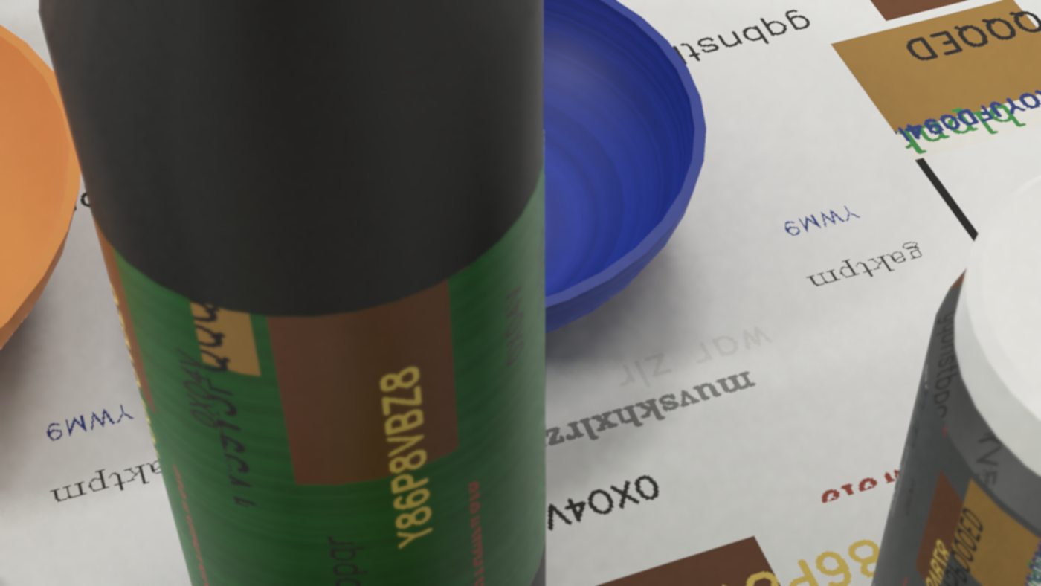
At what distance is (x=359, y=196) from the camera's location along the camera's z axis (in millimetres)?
260

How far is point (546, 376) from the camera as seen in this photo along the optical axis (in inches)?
18.18

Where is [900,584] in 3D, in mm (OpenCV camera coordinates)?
(68, 52, 325)

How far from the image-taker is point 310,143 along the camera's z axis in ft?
0.821

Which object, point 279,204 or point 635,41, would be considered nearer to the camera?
point 279,204

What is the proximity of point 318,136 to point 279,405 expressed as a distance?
6.0 centimetres

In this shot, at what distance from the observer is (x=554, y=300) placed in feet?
1.395

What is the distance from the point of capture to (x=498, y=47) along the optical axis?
10.25 inches

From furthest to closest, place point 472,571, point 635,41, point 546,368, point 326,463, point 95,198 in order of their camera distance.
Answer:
1. point 635,41
2. point 546,368
3. point 472,571
4. point 326,463
5. point 95,198

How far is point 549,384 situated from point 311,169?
213mm

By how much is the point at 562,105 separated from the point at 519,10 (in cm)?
24.7

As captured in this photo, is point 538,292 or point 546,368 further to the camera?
point 546,368

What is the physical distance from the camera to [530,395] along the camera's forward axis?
32.9 centimetres

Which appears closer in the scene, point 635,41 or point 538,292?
point 538,292

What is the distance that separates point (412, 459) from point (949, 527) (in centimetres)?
9.0

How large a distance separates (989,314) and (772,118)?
25.2cm

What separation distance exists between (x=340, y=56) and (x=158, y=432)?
0.343 feet

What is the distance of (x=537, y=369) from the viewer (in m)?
0.329

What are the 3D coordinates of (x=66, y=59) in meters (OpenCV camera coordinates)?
(-0.065, -0.033, 0.260)

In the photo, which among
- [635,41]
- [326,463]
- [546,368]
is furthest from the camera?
[635,41]

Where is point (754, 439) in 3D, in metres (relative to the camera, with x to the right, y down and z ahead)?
(0.058, 0.036, 0.448)

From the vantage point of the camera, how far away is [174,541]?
430 mm

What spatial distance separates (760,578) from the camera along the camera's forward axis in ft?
1.380
